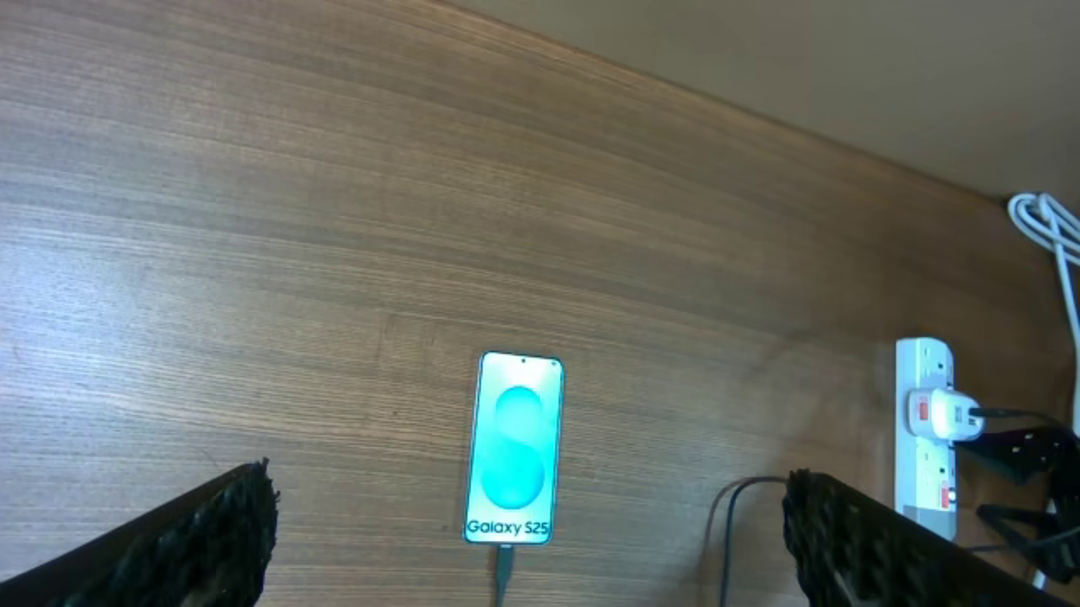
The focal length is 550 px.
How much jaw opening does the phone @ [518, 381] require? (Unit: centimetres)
6.8cm
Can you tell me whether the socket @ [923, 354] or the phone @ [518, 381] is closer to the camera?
The phone
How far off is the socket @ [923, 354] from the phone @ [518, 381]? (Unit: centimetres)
43.9cm
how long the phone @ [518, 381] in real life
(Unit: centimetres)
14.4cm
